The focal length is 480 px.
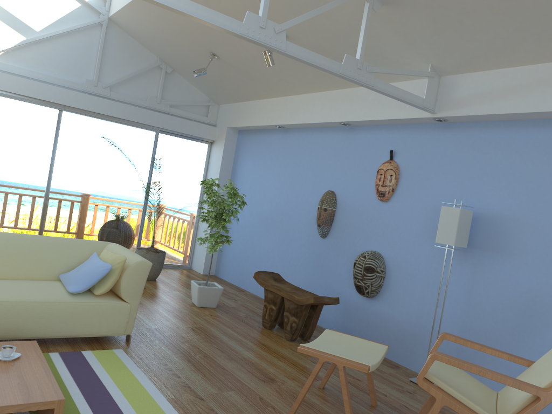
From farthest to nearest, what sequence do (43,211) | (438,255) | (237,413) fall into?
(43,211)
(438,255)
(237,413)

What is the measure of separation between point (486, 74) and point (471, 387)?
2.35 metres

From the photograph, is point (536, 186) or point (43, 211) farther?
point (43, 211)

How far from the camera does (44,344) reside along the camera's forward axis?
3.37m

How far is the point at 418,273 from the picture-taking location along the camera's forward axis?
14.0 ft

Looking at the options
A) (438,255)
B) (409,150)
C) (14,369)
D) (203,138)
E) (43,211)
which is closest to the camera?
(14,369)

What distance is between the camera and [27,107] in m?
5.83

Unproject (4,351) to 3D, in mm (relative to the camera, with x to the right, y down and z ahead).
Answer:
(-1426, 758, 2512)

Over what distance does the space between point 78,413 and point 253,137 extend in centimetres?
483

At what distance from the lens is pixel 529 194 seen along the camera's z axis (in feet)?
11.7

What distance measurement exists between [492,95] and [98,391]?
11.3ft

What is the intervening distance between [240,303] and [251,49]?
2882mm

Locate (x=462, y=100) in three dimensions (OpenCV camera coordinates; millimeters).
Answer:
(1519, -868, 3898)

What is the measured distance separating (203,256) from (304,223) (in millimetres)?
2119

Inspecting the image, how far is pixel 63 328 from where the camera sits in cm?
333

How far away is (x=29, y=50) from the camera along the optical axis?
5.80 m

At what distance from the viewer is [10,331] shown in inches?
124

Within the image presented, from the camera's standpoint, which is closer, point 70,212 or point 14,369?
point 14,369

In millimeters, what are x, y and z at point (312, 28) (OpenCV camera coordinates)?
(335, -1615, 4334)

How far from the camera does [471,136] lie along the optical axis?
13.2ft

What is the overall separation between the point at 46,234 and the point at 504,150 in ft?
17.5

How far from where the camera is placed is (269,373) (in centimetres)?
354

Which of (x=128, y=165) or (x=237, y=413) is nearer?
(x=237, y=413)
